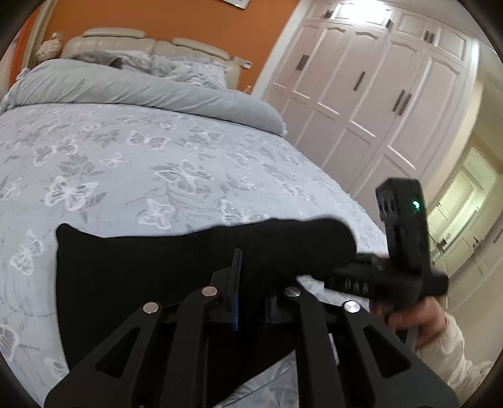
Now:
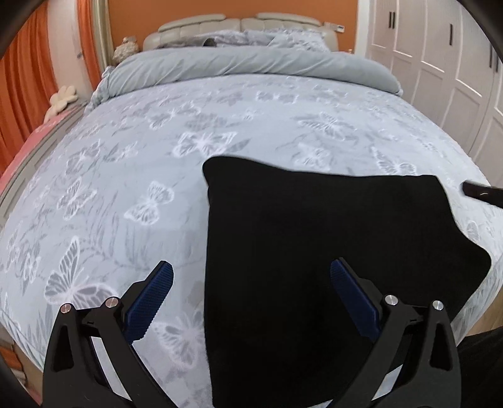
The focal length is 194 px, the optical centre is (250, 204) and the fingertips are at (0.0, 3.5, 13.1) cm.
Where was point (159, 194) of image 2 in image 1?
[32, 245]
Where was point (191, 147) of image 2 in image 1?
[60, 196]
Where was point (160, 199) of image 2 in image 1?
[34, 250]
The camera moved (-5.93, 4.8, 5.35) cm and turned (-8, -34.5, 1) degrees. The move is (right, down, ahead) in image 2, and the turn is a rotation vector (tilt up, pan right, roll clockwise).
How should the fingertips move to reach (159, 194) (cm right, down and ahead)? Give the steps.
In image 1: (32, 245)
Lens distortion: too large to triangulate
Depth ≈ 24.9 cm
Right of the camera ≈ -12.7 cm
Down from the camera ≈ -1.3 cm
Offset = (right, down, depth) - fingertips = (-12.7, -1.3, 24.9) - (0.0, 3.5, 13.1) = (-12.7, -4.8, 11.8) cm
If I closed now, would that point be between the fingertips? no
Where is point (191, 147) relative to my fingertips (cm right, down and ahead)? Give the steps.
In image 1: (60, 196)
Lens distortion: too large to triangulate
Depth ≈ 32.3 cm
Right of the camera ≈ -10.4 cm
Down from the camera ≈ -10.0 cm
Offset = (right, down, depth) - fingertips = (-10.4, -10.0, 32.3) - (0.0, 3.5, 13.1) = (-10.4, -13.5, 19.2) cm
If I closed now, would that point be between the fingertips? no
